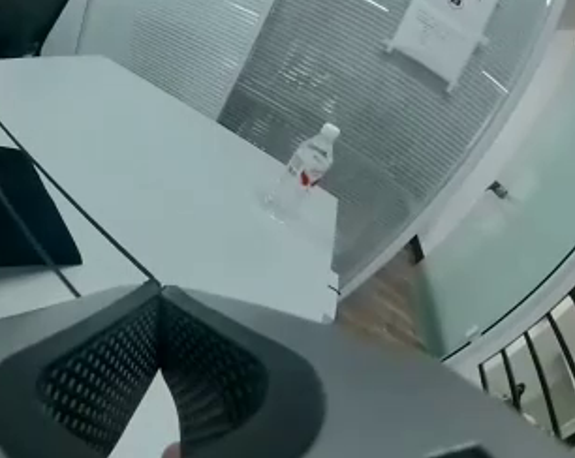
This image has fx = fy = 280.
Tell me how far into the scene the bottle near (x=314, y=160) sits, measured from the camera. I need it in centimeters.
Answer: 54.5 cm
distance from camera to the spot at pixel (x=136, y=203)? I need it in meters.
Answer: 0.421 m
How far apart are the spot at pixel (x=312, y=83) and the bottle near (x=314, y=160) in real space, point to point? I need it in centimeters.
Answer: 83.2 cm
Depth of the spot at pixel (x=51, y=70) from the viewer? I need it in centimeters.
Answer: 51.3 cm
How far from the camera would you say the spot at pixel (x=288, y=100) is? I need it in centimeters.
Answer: 125.7 cm
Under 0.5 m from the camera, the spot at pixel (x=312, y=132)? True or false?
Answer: False
